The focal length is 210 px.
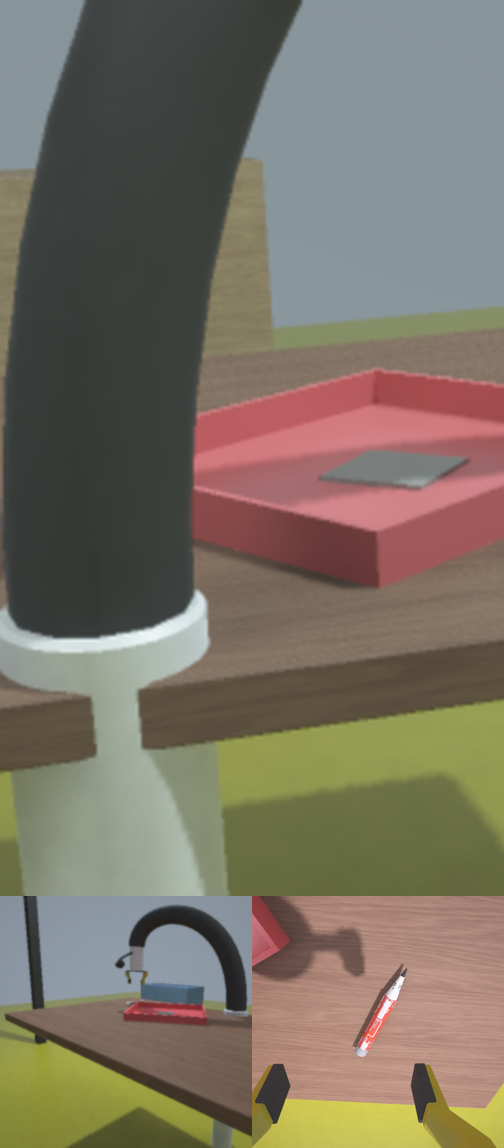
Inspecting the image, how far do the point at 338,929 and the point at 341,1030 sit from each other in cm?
10.7

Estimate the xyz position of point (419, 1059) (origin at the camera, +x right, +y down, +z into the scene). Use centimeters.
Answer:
(5.2, 4.7, 26.3)

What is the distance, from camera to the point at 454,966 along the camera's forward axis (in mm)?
196

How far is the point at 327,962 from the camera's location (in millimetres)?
186

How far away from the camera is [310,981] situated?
19.6cm

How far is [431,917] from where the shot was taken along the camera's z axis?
0.17m

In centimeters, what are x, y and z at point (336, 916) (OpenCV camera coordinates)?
(-3.4, -8.6, 16.5)

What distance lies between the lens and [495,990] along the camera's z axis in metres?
0.21

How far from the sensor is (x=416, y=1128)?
1.58 metres

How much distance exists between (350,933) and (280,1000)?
9.9 centimetres

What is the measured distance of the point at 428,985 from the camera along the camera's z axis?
0.674ft

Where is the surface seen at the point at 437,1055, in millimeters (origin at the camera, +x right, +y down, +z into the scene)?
(74, 42, 262)

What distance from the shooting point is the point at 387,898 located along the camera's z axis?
0.16 meters

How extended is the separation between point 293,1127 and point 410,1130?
2.921ft

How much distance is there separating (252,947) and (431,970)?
161 millimetres

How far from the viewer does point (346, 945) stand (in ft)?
0.59

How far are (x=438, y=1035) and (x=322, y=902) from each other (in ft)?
0.59
